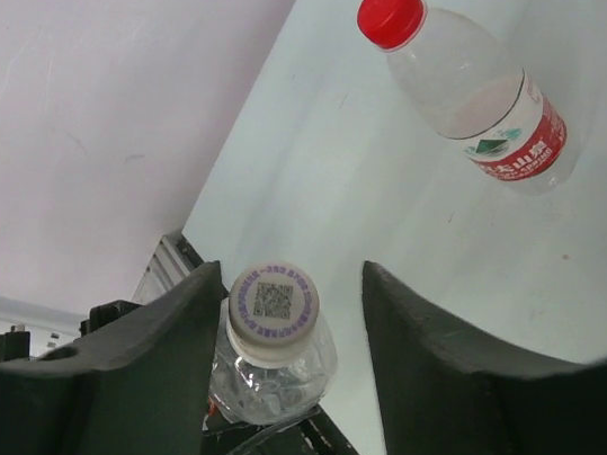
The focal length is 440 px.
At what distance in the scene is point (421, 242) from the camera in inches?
17.21

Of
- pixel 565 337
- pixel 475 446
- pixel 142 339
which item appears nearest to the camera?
pixel 475 446

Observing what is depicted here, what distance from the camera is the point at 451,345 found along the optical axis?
7.9 cm

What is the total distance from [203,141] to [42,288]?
39.2 centimetres

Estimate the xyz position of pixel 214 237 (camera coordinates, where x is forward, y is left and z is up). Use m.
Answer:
(0.723, 0.147, -0.015)

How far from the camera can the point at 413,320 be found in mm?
94

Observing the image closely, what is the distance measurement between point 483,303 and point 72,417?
37.2 cm

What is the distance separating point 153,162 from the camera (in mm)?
788

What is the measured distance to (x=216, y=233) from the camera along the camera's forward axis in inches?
28.30

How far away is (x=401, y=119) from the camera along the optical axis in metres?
0.502

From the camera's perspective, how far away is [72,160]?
0.713 metres

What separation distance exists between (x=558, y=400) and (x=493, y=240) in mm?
368

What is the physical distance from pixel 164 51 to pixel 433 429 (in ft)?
2.517

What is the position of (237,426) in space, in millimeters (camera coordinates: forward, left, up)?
(240, 36, -108)

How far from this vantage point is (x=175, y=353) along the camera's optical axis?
3.72 inches

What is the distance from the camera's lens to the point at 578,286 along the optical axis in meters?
0.329

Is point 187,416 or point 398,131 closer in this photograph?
point 187,416

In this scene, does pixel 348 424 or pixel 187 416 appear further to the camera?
pixel 348 424

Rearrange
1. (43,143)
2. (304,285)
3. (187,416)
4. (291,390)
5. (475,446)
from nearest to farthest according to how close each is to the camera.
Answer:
(475,446)
(187,416)
(304,285)
(291,390)
(43,143)

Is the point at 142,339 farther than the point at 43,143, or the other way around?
the point at 43,143

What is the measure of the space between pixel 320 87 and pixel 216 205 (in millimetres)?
264

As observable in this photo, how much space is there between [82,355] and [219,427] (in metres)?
0.194

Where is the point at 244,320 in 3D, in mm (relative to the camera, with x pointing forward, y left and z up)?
(140, 19, -29)
